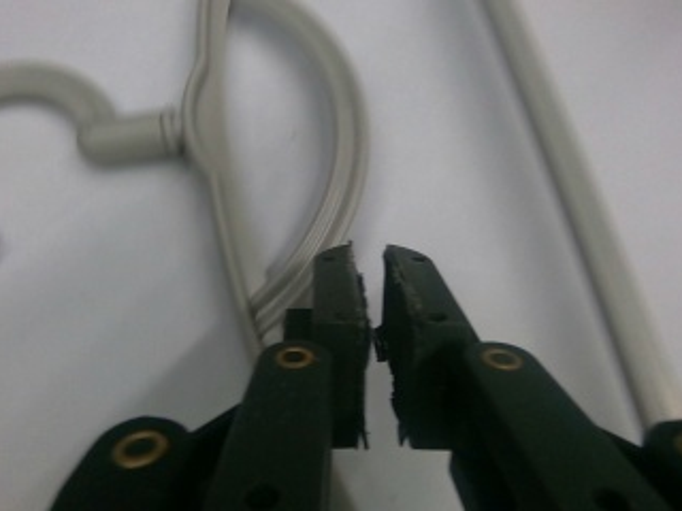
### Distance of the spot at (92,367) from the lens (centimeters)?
~12.0 centimeters

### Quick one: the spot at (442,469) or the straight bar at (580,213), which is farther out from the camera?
the straight bar at (580,213)

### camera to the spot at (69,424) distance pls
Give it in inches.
~4.5 inches

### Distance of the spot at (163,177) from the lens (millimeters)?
~141 millimeters

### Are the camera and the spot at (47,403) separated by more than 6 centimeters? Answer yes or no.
yes

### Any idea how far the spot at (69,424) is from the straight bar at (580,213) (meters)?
~0.159 meters

